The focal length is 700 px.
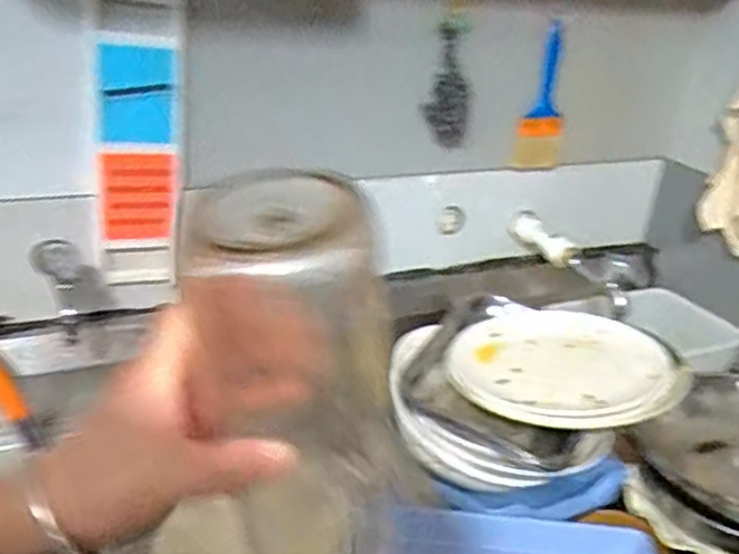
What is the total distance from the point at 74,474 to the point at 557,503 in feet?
1.981

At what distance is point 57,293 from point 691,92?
3.489ft

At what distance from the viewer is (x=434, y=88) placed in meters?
0.981

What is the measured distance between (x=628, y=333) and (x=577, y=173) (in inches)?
15.29

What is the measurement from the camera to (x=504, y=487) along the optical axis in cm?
82.1

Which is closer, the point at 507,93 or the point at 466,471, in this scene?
the point at 466,471

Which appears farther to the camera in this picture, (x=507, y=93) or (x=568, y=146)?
(x=568, y=146)

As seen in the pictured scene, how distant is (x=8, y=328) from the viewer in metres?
0.816

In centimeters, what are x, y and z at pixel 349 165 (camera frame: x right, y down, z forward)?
(-2.9, -16.2, 101.9)

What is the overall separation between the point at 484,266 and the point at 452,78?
0.351 m

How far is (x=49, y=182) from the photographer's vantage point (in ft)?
3.424

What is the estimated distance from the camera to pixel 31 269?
0.778m

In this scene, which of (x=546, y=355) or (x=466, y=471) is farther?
(x=546, y=355)

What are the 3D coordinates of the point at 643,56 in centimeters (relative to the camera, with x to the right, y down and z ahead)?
(45.9, -37.0, 116.6)

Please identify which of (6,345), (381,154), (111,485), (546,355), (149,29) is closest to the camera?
(111,485)

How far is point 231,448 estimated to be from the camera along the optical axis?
28.5cm

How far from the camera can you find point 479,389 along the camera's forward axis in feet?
2.774

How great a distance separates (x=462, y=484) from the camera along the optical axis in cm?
82.7

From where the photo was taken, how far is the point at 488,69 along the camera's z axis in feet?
3.398

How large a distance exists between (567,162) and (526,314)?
1.132ft

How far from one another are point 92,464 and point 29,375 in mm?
600

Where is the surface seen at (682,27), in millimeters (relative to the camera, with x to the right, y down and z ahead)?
(521, -416, 1158)

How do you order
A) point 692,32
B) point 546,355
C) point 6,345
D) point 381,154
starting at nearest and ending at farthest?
point 6,345, point 546,355, point 381,154, point 692,32
